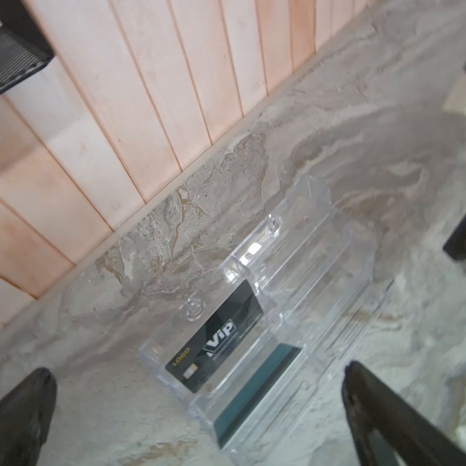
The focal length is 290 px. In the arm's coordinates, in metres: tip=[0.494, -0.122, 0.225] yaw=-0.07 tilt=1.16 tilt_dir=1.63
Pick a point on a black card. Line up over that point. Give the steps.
Black card: at (194, 363)
Spot straight below the gripper: (263, 431)
Error right in the image ≈ -0.039 m
Error up in the image ≈ 0.037 m
Image right, in the arm's axes = (cos(yaw), sin(yaw)) = (cos(-0.07), sin(-0.07)) = (0.998, -0.070)
Image up, in the arm's axes = (-sin(yaw), cos(yaw)) = (0.070, 0.998)
Move = error right · image right + error up · image up = -0.039 · (0.998, -0.070) + 0.037 · (0.070, 0.998) = (-0.036, 0.040) m
Target = tip + move = (0.494, -0.122) + (-0.036, 0.040) = (0.458, -0.082) m
Length of the move = √((-0.036)² + 0.040²) = 0.054 m
Lined up before moving (within 0.02 m)? 0.054 ≥ 0.02, so no
